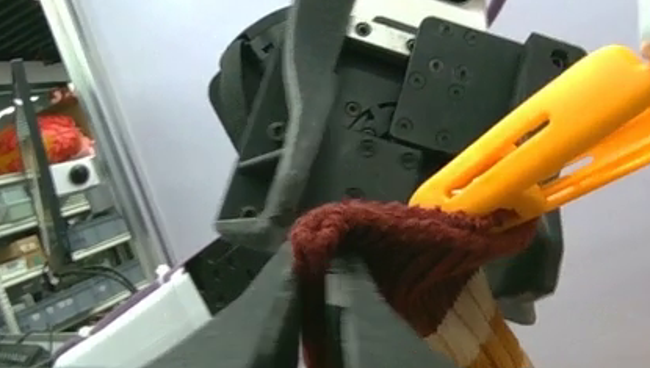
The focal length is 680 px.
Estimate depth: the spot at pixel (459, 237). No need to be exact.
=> 144 mm
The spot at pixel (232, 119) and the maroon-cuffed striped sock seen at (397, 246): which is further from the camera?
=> The spot at pixel (232, 119)
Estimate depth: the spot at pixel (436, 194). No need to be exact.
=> 163 mm
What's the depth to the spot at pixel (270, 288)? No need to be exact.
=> 116 mm
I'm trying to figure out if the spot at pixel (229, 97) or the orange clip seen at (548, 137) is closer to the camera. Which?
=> The orange clip seen at (548, 137)
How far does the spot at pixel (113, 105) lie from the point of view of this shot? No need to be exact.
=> 840 mm
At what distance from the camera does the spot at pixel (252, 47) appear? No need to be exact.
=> 329 mm
